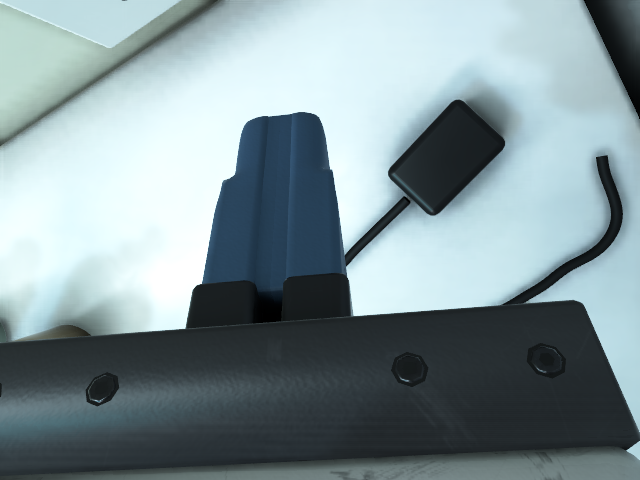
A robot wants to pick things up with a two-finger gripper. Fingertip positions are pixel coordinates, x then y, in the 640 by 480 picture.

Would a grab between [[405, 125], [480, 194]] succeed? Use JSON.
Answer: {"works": true}

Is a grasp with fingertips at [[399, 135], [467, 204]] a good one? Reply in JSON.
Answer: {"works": true}

